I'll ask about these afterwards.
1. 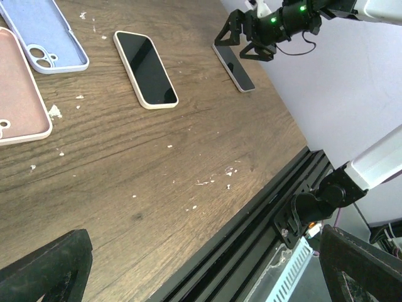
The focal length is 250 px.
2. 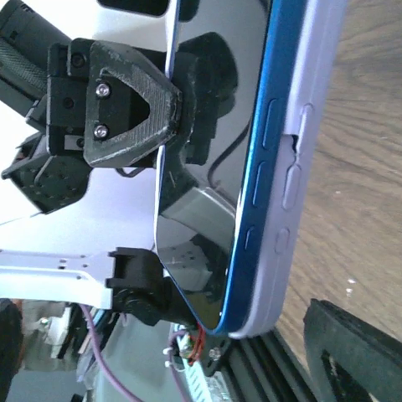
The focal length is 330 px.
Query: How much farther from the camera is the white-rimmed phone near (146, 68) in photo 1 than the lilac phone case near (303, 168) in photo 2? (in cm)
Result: 34.4 cm
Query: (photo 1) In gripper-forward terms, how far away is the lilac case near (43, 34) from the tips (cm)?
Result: 30.4 cm
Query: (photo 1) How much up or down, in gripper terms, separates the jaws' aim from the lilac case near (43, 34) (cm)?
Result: up by 7.8 cm
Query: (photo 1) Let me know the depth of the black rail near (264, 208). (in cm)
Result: 48.9 cm
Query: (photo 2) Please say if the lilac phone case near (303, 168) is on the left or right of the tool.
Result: right
